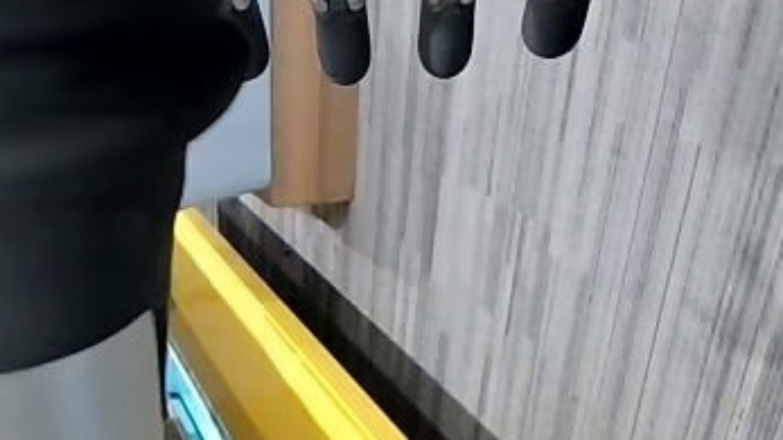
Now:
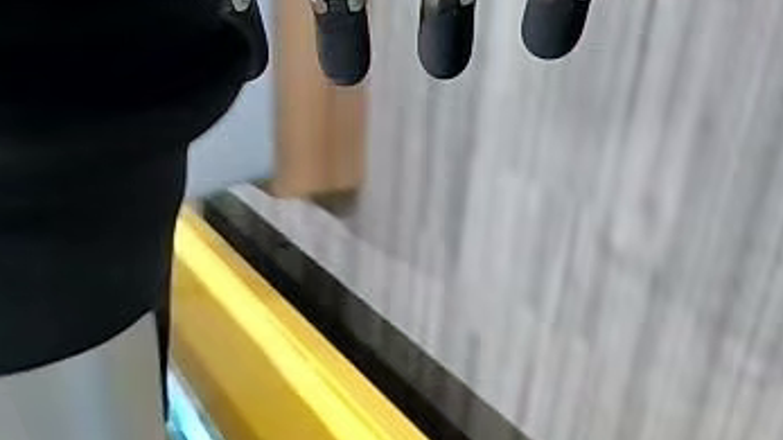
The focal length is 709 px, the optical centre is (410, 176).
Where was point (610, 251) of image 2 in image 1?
[548, 259]
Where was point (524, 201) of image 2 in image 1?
[482, 215]
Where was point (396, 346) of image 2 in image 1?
[379, 346]
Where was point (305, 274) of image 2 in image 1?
[304, 279]
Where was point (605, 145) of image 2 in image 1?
[543, 166]
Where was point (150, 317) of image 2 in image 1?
on the gripper
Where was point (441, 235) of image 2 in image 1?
[417, 245]
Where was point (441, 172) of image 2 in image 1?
[417, 189]
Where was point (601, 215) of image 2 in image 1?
[540, 227]
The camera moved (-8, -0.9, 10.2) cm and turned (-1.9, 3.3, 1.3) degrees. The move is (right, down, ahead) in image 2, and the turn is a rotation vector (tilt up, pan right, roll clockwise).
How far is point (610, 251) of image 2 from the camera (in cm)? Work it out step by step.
Same point in image 1: (548, 259)
Lens distortion: small
Without the rotation = (548, 259) rotated by (1.9, -3.3, -1.3) degrees = (507, 232)
Shift in x = 507 - 610 = -103 px
Pixels from centre = 507 - 410 = 97 px
Depth = (focal length · move right - pixels from centre · move ahead) / shift = (709 · (-8) - 97 · 10.2) / (-103) = (-5672 - 989.4) / (-103) = -6661.4 / (-103) = 64.7 cm
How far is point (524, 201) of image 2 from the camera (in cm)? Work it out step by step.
Same point in image 1: (482, 215)
Lens distortion: small
Without the rotation = (482, 215) rotated by (1.9, -3.3, -1.3) degrees = (441, 190)
Shift in x = 441 - 524 = -83 px
Pixels from centre = 441 - 410 = 31 px
Depth = (focal length · move right - pixels from centre · move ahead) / shift = (709 · (-8) - 31 · 10.2) / (-83) = (-5672 - 316.2) / (-83) = -5988.2 / (-83) = 72.1 cm
